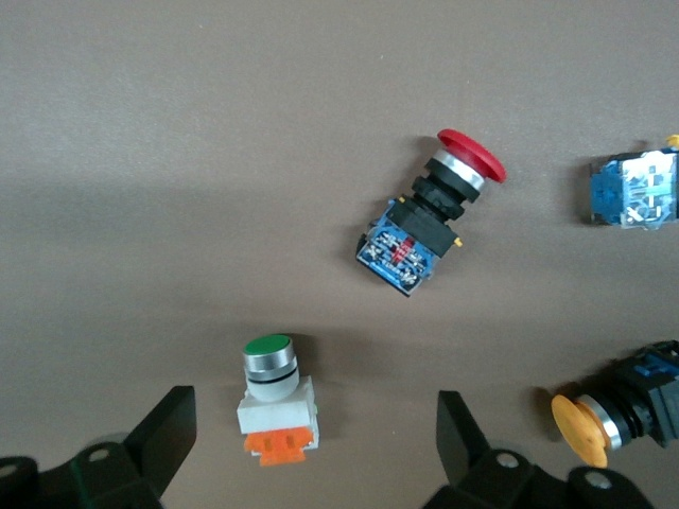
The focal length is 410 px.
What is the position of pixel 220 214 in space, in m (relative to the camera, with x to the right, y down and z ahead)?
(-0.065, -0.024, 0.219)

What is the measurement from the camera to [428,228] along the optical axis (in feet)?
0.620

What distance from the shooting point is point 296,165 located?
8.43 inches

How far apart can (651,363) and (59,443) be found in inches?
13.36

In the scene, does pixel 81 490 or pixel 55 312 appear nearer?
pixel 81 490

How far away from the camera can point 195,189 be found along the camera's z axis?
217 millimetres

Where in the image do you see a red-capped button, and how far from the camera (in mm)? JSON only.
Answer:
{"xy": [430, 212], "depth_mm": 191}

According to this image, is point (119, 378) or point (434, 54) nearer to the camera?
point (434, 54)

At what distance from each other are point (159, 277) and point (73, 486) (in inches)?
5.62

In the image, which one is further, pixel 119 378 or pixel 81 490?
pixel 119 378

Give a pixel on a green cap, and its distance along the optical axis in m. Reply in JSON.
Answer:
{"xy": [267, 345], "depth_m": 0.218}

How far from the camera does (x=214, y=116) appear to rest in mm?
210

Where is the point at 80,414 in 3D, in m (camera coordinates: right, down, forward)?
(-0.156, 0.092, 0.242)

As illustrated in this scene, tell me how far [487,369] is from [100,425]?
23.1 centimetres

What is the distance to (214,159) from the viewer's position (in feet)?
0.702

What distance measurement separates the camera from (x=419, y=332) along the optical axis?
0.755 ft

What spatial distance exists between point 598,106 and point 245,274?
0.203m

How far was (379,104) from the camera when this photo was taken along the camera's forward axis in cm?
20.7

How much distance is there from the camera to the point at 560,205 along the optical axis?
21.6 cm

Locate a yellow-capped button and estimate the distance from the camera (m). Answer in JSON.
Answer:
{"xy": [626, 408], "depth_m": 0.206}
